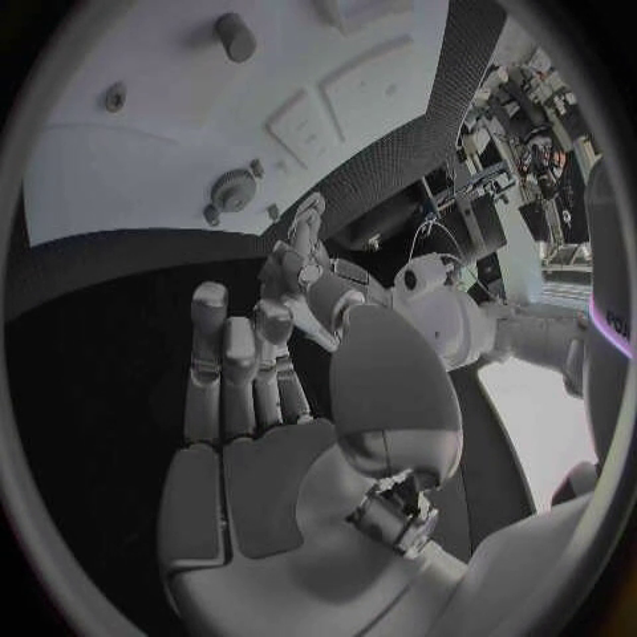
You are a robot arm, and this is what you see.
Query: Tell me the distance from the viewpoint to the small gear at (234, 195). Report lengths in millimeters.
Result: 189
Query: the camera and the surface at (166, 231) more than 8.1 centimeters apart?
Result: yes
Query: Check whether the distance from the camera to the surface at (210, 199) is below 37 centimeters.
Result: yes
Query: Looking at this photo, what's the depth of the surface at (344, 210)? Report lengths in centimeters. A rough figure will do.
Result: 51
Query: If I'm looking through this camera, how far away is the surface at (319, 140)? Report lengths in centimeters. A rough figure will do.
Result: 19
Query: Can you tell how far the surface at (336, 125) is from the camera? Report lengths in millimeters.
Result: 179
